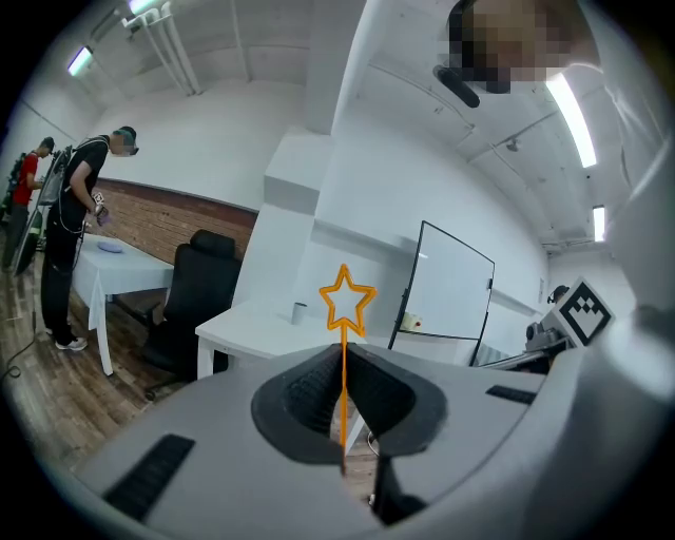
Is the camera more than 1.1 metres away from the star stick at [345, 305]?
Yes
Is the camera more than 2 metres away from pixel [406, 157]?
No
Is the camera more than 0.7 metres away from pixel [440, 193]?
Yes
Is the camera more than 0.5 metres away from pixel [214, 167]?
Yes
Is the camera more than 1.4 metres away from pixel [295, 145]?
No
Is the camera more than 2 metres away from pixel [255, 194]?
No
